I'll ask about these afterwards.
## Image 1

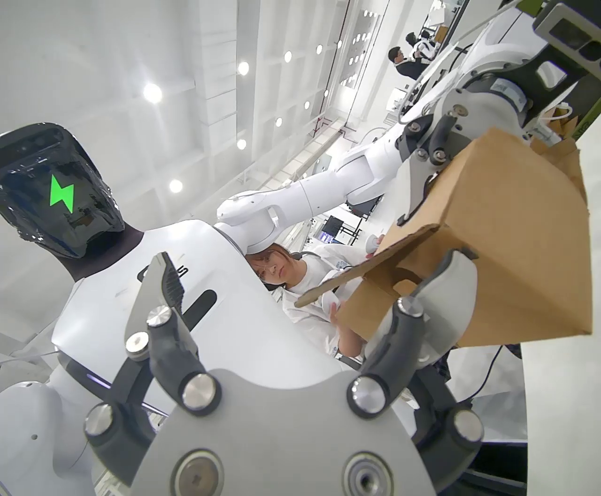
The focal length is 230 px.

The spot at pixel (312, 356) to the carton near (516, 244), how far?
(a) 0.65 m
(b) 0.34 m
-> (b) 0.34 m
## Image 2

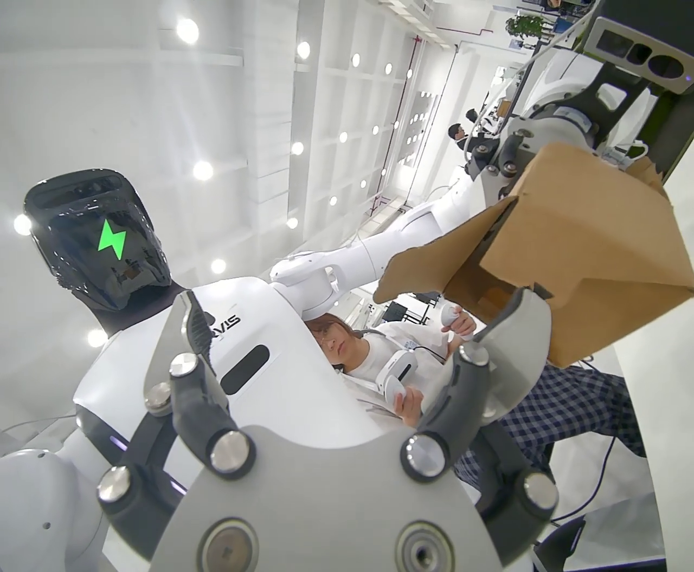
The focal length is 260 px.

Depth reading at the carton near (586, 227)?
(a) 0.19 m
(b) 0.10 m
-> (b) 0.10 m
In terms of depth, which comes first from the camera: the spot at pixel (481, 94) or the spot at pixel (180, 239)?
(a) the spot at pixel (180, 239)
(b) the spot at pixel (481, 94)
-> (a) the spot at pixel (180, 239)
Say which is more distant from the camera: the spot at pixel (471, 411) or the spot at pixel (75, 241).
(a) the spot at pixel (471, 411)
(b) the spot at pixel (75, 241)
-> (b) the spot at pixel (75, 241)
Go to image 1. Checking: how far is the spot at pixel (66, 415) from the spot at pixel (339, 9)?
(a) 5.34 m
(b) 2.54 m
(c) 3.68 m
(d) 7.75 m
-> (d) 7.75 m
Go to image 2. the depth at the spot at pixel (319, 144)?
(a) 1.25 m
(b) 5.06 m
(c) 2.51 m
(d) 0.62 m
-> (b) 5.06 m
